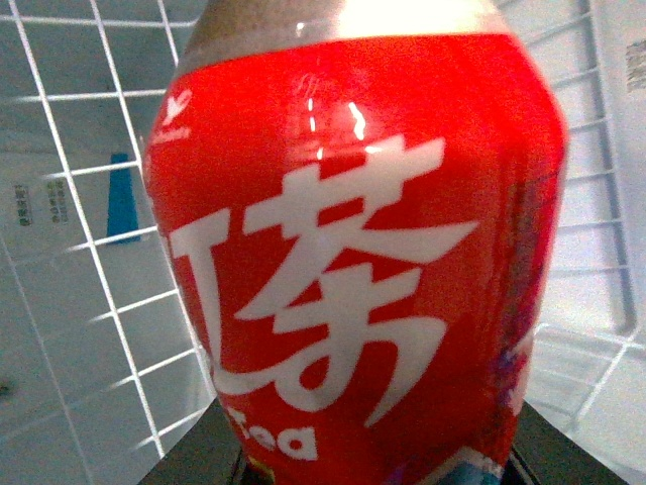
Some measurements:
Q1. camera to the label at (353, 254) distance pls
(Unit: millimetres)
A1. About 56 mm from the camera.

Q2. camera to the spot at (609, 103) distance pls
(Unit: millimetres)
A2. About 315 mm from the camera.

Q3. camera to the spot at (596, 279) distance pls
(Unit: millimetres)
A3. About 351 mm from the camera.

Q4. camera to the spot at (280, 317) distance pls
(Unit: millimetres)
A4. About 60 mm from the camera.

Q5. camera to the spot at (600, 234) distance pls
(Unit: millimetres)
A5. About 339 mm from the camera.

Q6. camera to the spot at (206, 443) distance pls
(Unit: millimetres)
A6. About 65 mm from the camera.

